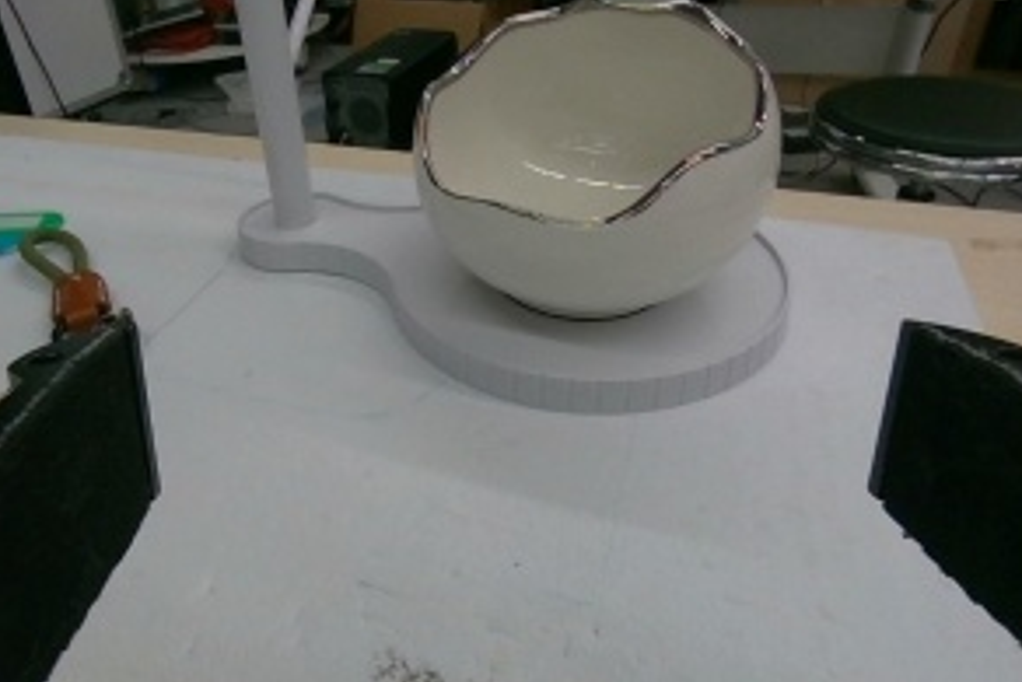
Judging by the image, how wide do you think the bowl is?
Answer:
approximately 12.4 cm
Give me the range from the camera to the bowl.
Answer:
approximately 32.9 cm
